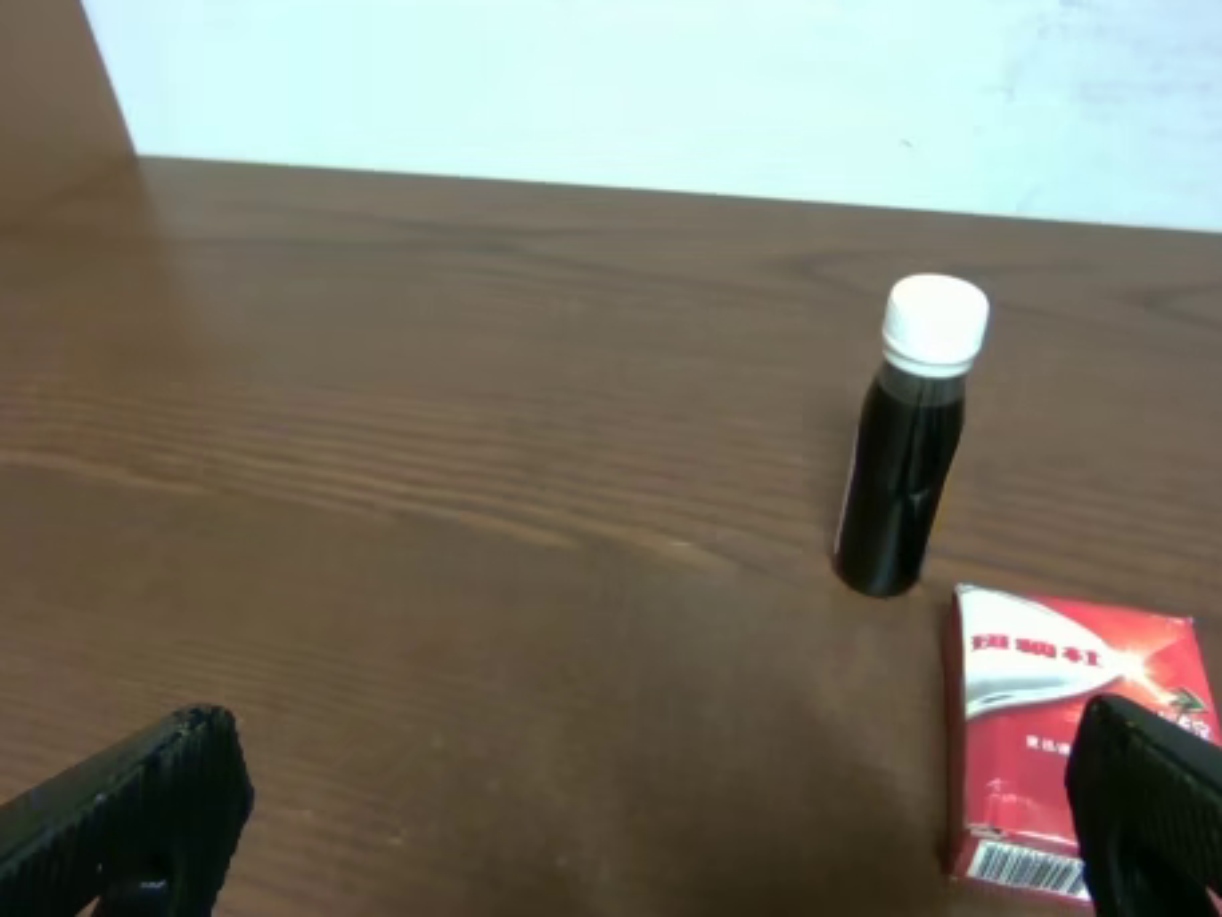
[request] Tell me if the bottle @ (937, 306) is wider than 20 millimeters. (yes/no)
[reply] Yes.
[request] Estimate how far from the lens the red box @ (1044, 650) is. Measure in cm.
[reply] Approximately 25.7 centimeters.
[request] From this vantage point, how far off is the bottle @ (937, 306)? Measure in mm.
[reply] Approximately 253 millimeters.
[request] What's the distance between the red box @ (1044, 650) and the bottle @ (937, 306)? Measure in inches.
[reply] Approximately 4.2 inches.
